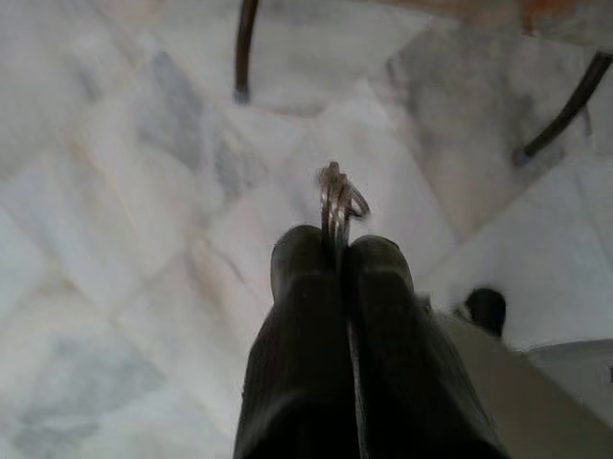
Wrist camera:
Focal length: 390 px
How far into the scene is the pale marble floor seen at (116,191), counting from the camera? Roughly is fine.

Approximately 62 centimetres.

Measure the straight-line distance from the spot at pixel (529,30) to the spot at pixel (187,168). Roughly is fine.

The distance is about 49 centimetres.

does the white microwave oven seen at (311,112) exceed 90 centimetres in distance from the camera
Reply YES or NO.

I can't see the white microwave oven here.

